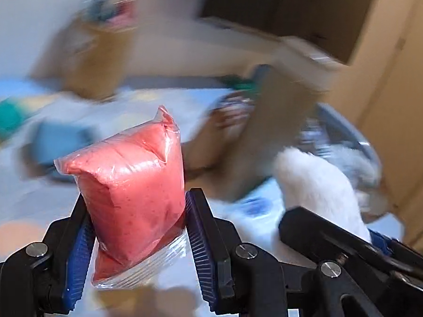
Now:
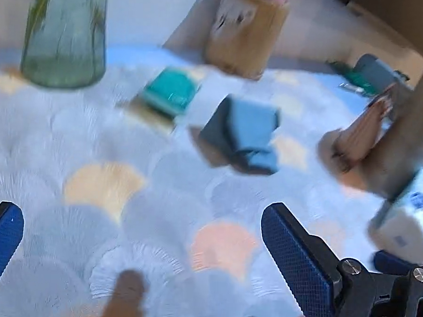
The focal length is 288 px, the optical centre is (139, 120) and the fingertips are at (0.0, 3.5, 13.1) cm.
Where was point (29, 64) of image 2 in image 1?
out of view
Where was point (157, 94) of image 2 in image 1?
out of view
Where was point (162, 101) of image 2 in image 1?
out of view
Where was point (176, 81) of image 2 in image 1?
[5, 110]
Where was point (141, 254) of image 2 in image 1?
out of view
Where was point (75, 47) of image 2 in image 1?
out of view
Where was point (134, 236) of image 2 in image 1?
out of view
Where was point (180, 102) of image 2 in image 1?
[8, 128]
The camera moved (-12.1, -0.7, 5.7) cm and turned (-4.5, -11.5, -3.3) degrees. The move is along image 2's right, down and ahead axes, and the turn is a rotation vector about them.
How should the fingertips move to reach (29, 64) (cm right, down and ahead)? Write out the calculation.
Match in image 1: out of view, so can't triangulate
Depth by eye ≈ 27.4 cm
Right of the camera ≈ -11.2 cm
Down from the camera ≈ -5.8 cm
From the fingertips = (right, down, depth) - fingertips = (-11.2, -5.8, 27.4) - (0.0, 3.5, 13.1) = (-11.2, -9.3, 14.3) cm
Between the fingers? no
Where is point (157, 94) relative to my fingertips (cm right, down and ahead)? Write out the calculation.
Match in image 1: out of view, so can't triangulate
Depth by eye ≈ 25.4 cm
Right of the camera = (x - centre x) × depth / focal length = (157 - 139) × 25.4 / 288 = 1.6 cm
Down from the camera = (y - centre y) × depth / focal length = (94 - 120) × 25.4 / 288 = -2.3 cm
From the fingertips = (right, down, depth) - fingertips = (1.6, -2.3, 25.4) - (0.0, 3.5, 13.1) = (1.6, -5.8, 12.3) cm
Between the fingers? no
